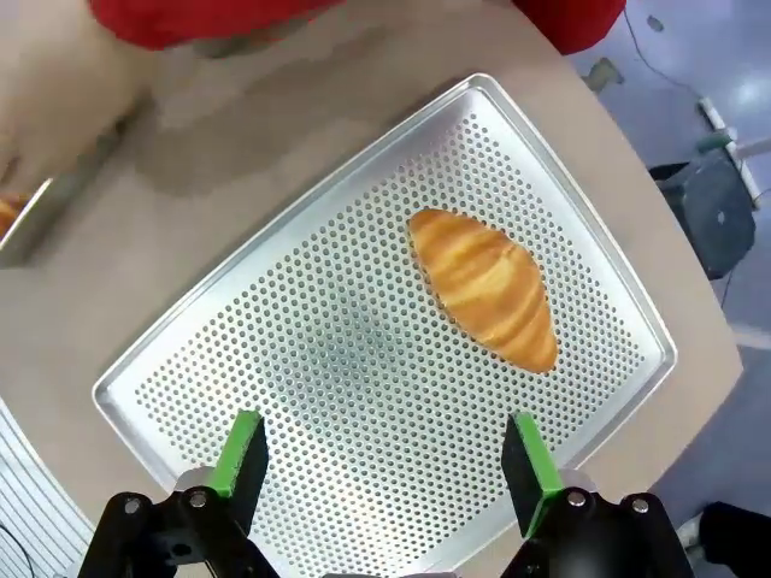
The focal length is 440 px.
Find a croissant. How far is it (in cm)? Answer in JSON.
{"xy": [486, 282], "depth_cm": 26.7}
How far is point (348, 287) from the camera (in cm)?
30.8
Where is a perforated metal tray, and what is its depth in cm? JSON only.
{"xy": [317, 328], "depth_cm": 30.8}
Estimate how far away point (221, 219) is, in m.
0.301
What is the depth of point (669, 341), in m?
0.323
